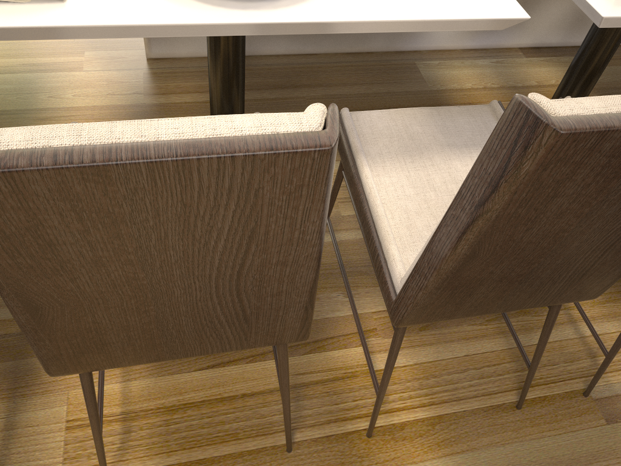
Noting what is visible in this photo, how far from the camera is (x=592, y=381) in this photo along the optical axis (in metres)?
1.30

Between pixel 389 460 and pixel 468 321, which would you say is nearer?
pixel 389 460

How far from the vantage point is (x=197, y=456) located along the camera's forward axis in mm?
1146

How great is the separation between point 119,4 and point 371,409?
39.0 inches

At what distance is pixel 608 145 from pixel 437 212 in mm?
477

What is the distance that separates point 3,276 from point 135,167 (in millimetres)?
224

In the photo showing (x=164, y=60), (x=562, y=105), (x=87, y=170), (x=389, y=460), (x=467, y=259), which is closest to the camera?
(x=87, y=170)

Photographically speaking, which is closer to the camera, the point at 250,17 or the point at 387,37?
the point at 250,17

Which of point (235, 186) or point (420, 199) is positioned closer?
point (235, 186)

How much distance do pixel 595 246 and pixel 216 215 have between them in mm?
581

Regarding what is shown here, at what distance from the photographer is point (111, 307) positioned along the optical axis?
66 centimetres

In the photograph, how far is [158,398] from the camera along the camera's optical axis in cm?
122

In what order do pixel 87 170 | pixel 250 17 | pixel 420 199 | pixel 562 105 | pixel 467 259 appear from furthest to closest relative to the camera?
pixel 420 199 → pixel 250 17 → pixel 467 259 → pixel 562 105 → pixel 87 170

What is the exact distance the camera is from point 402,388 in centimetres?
129

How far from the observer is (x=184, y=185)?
1.60 ft

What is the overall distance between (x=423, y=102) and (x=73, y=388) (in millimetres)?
1503

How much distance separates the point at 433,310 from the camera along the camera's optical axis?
2.94 ft

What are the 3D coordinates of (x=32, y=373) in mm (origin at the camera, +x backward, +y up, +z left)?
(-1224, -371, 633)

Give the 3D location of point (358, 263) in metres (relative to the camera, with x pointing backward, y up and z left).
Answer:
(-1.52, -0.15, -0.13)

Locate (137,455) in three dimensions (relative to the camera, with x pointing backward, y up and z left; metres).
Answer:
(-1.14, -0.52, 0.37)

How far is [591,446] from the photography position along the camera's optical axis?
1249 mm

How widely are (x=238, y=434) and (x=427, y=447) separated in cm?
42

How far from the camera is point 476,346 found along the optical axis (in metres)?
1.39
